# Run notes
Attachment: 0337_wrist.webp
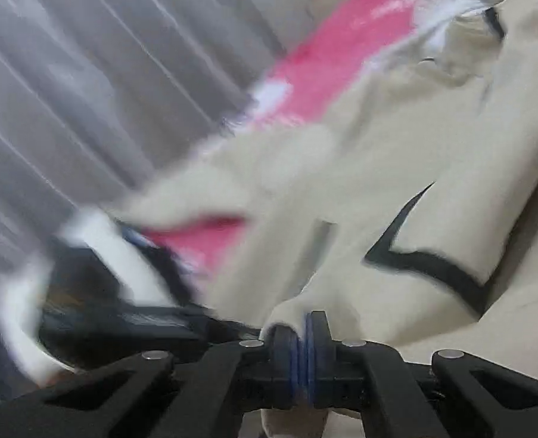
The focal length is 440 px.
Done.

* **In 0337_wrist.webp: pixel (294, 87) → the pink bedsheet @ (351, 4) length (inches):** 8.9
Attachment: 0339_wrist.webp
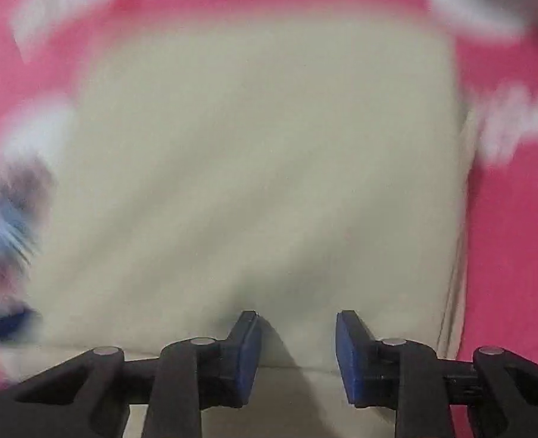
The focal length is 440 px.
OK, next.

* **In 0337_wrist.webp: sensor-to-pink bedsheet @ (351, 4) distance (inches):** 26.3
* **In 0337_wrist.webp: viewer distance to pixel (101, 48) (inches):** 52.6
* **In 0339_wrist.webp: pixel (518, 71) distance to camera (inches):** 9.3
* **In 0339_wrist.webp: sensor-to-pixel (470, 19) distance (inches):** 10.5
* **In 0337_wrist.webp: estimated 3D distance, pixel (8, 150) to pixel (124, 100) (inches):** 17.1
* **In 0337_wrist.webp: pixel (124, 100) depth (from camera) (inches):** 56.8
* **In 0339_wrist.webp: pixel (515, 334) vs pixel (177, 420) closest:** pixel (177, 420)
